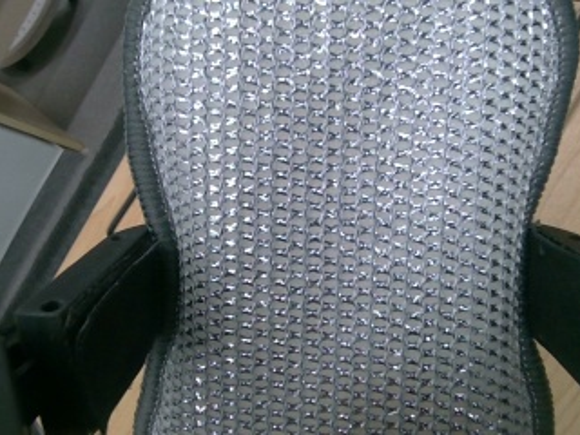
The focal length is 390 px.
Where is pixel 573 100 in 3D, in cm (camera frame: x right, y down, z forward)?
(17.4, -7.2, 23.6)

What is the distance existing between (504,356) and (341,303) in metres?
0.036

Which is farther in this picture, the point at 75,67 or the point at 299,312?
the point at 75,67

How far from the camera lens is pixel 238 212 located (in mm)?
77

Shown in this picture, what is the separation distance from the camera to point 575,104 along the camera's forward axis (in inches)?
9.28

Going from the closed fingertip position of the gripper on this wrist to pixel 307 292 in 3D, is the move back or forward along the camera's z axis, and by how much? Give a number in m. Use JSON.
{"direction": "back", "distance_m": 0.035}

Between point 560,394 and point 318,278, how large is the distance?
216 mm

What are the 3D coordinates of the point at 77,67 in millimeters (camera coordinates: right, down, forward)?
(-744, -523, 1377)

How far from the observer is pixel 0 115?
1088 mm

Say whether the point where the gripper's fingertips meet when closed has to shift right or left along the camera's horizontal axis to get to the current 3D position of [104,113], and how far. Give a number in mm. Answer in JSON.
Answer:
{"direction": "left", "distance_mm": 614}

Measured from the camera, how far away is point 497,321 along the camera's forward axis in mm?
79

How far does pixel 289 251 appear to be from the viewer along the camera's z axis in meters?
0.078

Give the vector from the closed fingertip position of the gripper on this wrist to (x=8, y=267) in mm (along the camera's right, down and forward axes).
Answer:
(-925, 154, 1166)

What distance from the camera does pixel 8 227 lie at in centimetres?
123.1

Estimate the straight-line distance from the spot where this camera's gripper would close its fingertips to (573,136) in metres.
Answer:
0.207

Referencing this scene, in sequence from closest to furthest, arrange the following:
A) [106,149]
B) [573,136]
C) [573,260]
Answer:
1. [573,260]
2. [573,136]
3. [106,149]

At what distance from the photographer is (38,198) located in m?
1.274

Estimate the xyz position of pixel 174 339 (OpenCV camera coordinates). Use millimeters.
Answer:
(-24, 26, 83)

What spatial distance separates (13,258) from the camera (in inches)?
50.32

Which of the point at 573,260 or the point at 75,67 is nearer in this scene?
the point at 573,260

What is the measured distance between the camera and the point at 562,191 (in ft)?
0.755

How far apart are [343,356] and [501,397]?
0.034m

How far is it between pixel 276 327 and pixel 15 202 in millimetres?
1411

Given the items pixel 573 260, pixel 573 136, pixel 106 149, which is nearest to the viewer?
pixel 573 260
